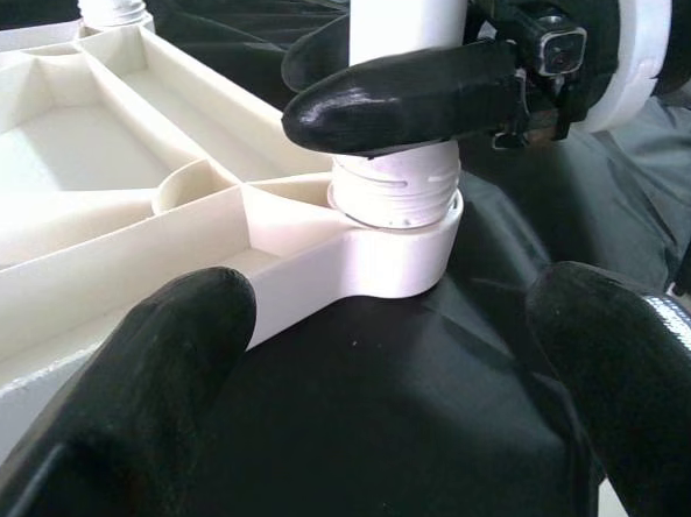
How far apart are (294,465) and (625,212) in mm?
218

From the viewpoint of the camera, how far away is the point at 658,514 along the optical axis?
0.209 ft

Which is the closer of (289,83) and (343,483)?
(343,483)

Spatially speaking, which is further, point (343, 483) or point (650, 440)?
point (343, 483)

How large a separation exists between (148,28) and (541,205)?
11.23 inches

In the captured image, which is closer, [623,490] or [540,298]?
[623,490]

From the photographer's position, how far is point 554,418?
0.161 meters

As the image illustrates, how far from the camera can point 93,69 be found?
283 millimetres

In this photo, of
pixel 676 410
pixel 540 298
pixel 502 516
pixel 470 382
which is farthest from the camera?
pixel 470 382

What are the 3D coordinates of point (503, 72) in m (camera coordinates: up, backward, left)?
(0.050, -0.125, -0.043)

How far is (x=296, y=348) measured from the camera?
0.586 ft

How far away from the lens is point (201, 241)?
174 mm

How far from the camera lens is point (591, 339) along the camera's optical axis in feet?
0.258

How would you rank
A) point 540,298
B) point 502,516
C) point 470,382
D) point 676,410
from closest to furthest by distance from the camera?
point 676,410, point 540,298, point 502,516, point 470,382

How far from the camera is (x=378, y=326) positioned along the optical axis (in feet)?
0.617

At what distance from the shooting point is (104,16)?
314mm

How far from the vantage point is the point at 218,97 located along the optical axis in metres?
0.257

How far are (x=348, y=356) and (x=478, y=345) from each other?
5.0 centimetres

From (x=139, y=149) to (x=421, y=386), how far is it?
0.187 m

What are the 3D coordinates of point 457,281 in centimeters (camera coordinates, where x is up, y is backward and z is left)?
(-1.0, -20.2, -4.8)

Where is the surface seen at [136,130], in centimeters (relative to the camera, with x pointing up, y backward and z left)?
(6.9, -25.3, 11.3)

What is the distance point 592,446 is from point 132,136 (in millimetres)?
258

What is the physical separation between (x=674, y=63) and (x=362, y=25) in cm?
8.4
